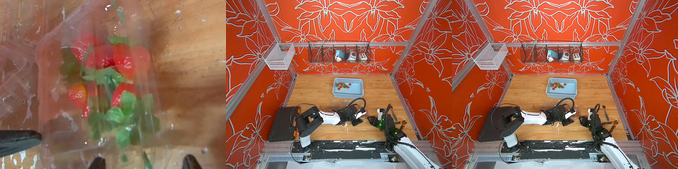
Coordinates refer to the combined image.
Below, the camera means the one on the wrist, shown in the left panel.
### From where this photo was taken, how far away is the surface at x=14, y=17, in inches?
12.1 inches, roughly.

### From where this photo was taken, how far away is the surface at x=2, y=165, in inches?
11.4 inches, roughly.

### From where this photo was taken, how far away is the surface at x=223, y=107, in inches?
4.1 inches, roughly.

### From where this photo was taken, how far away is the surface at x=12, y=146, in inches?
6.2 inches, roughly.

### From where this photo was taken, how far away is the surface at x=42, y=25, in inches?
9.7 inches, roughly.

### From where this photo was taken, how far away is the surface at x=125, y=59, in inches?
5.0 inches, roughly.

